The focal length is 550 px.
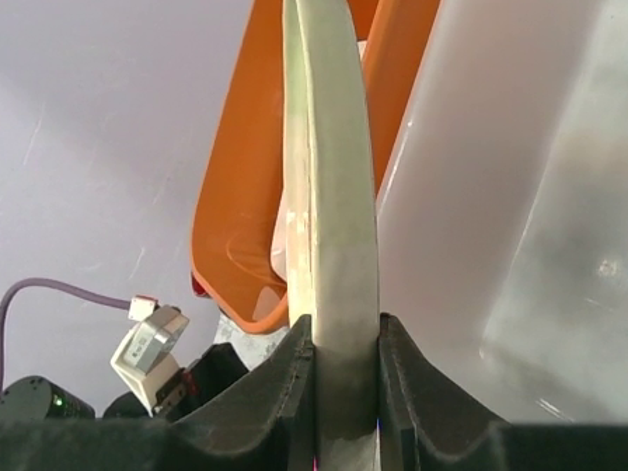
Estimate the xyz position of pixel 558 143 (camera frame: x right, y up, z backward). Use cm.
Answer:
(19.2, 7.2, -41.9)

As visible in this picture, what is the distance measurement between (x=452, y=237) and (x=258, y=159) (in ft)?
0.940

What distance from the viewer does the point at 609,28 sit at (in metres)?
0.400

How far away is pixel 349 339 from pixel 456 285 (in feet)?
1.078

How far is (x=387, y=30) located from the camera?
37.2cm

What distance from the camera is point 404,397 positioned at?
8.7 cm

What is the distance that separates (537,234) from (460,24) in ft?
0.550

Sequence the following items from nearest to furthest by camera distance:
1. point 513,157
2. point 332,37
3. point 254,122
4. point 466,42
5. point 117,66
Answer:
point 332,37, point 466,42, point 513,157, point 254,122, point 117,66

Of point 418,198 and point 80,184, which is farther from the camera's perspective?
point 80,184

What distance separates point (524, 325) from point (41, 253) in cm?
72.0

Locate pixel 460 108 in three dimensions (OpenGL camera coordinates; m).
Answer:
(0.107, 0.093, -0.399)

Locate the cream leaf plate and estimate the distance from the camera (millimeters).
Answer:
(328,194), 113 millimeters

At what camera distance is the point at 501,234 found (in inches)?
16.99

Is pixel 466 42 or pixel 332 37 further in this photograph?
pixel 466 42

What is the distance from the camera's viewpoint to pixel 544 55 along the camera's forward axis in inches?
16.17

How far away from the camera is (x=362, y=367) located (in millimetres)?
117

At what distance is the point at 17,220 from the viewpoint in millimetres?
830

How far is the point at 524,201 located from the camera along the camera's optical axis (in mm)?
429
